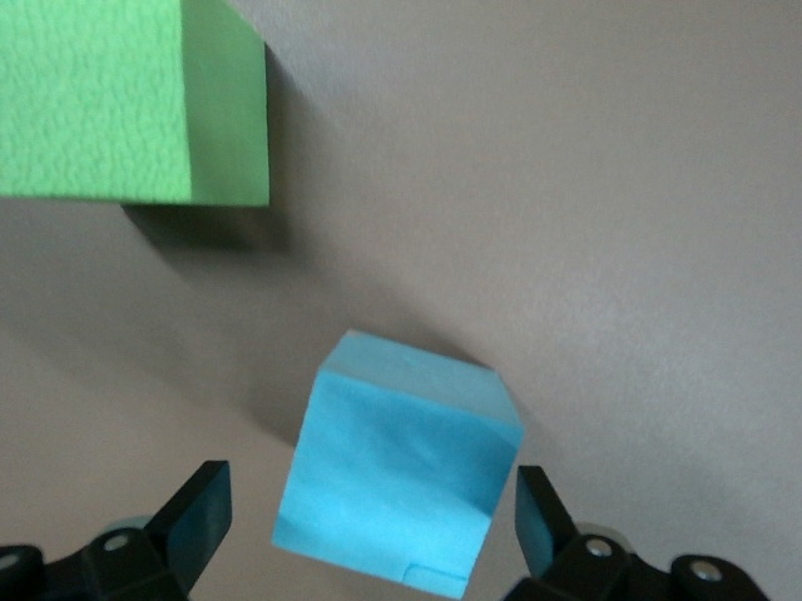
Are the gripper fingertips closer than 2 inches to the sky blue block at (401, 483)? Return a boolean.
True
